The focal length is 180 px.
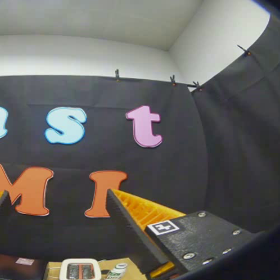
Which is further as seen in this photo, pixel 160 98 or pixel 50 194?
pixel 160 98

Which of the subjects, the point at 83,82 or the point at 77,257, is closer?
the point at 77,257

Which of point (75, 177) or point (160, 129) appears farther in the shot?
point (160, 129)

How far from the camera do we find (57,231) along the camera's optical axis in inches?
23.85

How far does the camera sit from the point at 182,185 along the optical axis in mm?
884

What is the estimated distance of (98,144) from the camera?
0.786 m

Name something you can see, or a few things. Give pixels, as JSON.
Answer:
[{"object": "toaster oven", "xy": [11, 269]}, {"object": "small white toaster-like appliance", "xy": [78, 273]}]

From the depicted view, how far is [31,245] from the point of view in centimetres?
54.7

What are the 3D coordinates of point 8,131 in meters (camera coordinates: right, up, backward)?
(-0.571, 0.040, -0.657)

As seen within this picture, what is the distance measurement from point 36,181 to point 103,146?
1.080 feet

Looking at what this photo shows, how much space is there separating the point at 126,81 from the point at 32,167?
0.696 meters

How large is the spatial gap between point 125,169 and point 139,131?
0.211 meters

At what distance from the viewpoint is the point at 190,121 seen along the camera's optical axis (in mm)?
1023

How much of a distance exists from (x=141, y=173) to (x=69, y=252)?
19.59 inches

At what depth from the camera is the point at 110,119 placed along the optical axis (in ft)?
2.773

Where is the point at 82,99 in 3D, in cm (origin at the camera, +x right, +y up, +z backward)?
(-26.9, 22.6, -83.5)

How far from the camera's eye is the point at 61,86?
2.677 ft

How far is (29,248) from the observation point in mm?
539
